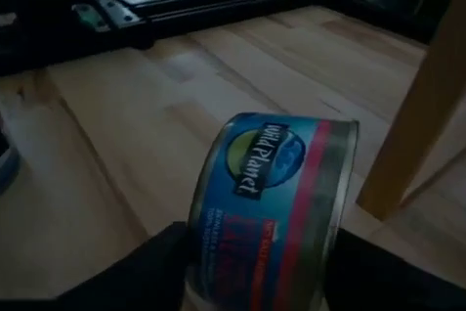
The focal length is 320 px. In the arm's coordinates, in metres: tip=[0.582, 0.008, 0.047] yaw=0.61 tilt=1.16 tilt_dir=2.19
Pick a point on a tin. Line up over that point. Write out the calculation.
Tin: at (274, 211)
Spot straight below the gripper: (253, 231)
Gap right in the picture ≈ 0.004 m
Gap up in the picture ≈ -0.008 m (measured in the arm's xy plane; from this camera angle, the point appears above the landing spot)
Picture right, in the arm's axes = (cos(yaw), sin(yaw)) = (cos(0.61), sin(0.61)) = (0.820, 0.573)
Picture up, in the arm's axes = (-sin(yaw), cos(yaw)) = (-0.573, 0.820)
Move = gap right × picture right + gap up × picture up = 0.004 × (0.820, 0.573) + (-0.008) × (-0.573, 0.820) = (0.008, -0.004) m
New position = tip + move = (0.582, 0.008) + (0.008, -0.004) = (0.590, 0.004) m
Length of the move = √(0.008² + (-0.004)²) = 0.009 m
Already lined up (within 0.02 m)? 0.009 < 0.02, so yes
